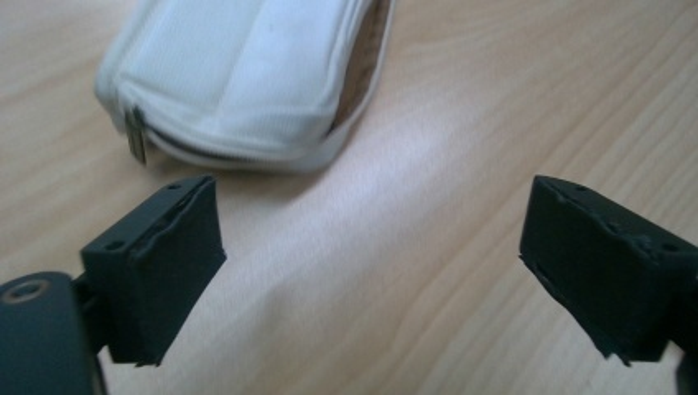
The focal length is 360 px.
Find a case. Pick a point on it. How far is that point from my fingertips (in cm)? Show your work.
Where the fingertips would meet: at (381, 204), depth ≈ 11.2 cm
Case: at (247, 78), depth ≈ 14.8 cm
Forward = object depth − fingertip depth = 14.8 − 11.2 = 3.6 cm
Right of the fingertips ≈ -5.2 cm
Down from the fingertips ≈ -5.2 cm
Total distance = √(forward² + right² + down²) = √(3.6² + (-5.2)² + (-5.2)²) = 8.2 cm
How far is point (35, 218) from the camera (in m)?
0.16
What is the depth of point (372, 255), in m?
0.17
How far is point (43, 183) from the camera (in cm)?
16.4
